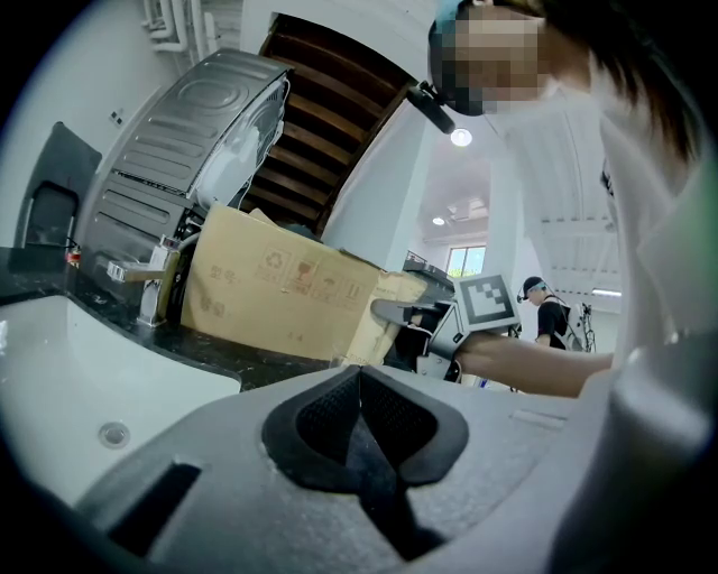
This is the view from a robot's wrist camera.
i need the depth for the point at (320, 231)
The distance from the camera to the point at (320, 231) comes out to 223.0 centimetres.

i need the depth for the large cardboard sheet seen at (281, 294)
The distance from the camera to the large cardboard sheet seen at (281, 294) comes out to 33.5 centimetres.

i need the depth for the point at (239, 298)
The distance from the camera to the point at (239, 298) comes out to 30.9 centimetres.

